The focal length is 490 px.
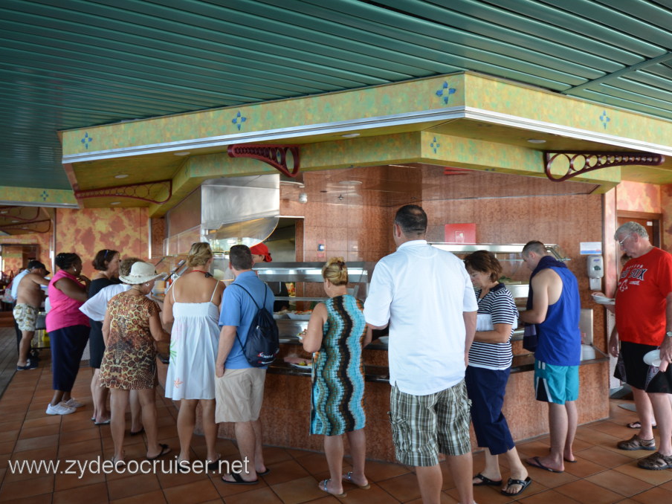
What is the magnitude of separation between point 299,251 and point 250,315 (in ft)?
18.2

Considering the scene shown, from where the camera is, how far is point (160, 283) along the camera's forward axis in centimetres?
692

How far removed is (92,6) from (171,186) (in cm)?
432

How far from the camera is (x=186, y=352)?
3487mm

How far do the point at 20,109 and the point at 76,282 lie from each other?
1.65m

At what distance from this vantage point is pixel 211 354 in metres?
3.52

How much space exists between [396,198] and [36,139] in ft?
15.8

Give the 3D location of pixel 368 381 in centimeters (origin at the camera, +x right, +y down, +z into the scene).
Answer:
(24, 95, 360)

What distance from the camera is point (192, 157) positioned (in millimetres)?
5315

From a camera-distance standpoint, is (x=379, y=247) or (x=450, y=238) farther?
(x=379, y=247)

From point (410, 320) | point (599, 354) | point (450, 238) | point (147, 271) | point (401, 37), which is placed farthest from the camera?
point (450, 238)

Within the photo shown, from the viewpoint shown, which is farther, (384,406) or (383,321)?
(384,406)

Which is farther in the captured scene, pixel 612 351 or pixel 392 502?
pixel 612 351

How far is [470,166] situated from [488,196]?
2.41 meters

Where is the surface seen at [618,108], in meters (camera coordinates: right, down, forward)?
(2.47, -1.26, 4.24)

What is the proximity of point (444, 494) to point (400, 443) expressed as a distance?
1027mm

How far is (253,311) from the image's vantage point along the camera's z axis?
3.26 m

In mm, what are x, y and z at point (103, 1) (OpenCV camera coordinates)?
(-1147, -1241, 2480)

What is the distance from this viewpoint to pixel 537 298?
3.36 m

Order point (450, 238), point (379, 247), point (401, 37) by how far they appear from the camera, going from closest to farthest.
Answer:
point (401, 37)
point (450, 238)
point (379, 247)

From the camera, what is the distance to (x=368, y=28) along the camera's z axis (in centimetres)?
277

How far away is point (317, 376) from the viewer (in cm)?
310

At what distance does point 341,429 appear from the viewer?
304 centimetres
